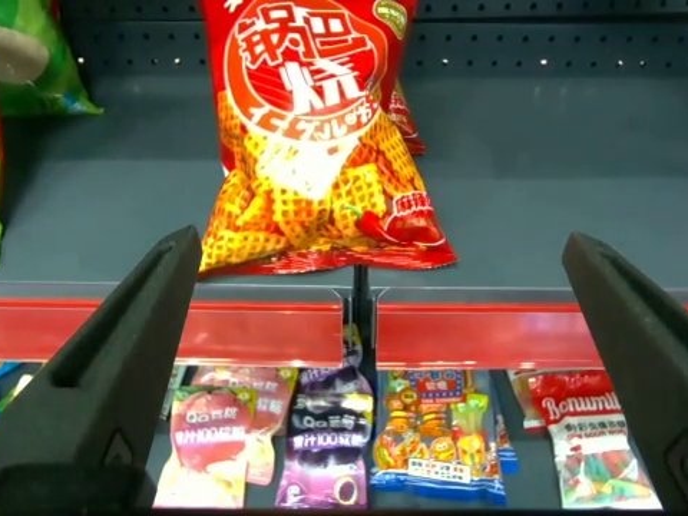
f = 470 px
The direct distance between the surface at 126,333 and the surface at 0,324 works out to 0.19 meters.
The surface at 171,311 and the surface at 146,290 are 0.01 meters apart.
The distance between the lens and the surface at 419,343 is 0.22 meters.
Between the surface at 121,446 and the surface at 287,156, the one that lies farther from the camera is the surface at 287,156.
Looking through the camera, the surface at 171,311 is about 0.10 meters away.
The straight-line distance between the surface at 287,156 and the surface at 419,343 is 0.10 meters.
